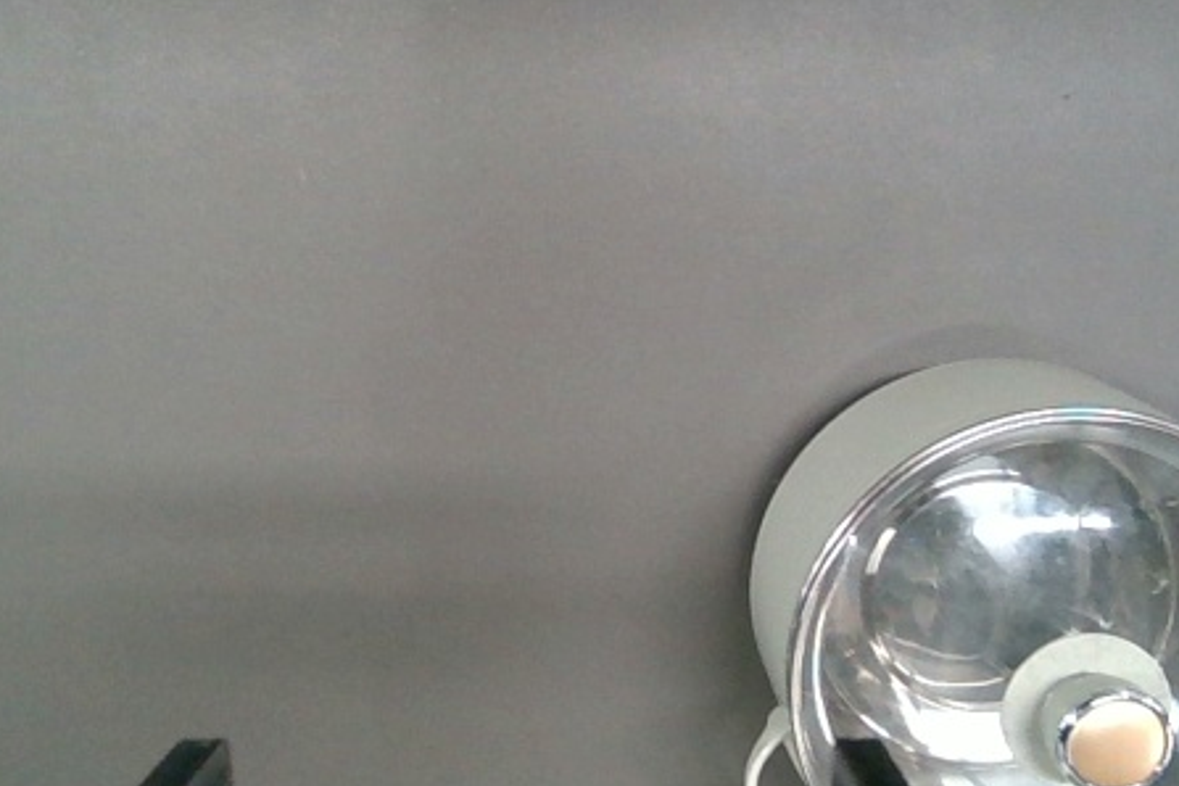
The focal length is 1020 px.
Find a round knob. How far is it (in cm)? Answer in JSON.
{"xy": [1114, 739], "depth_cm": 39.1}
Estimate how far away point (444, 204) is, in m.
0.546
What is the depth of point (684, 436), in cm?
56.8
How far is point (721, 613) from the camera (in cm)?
58.8
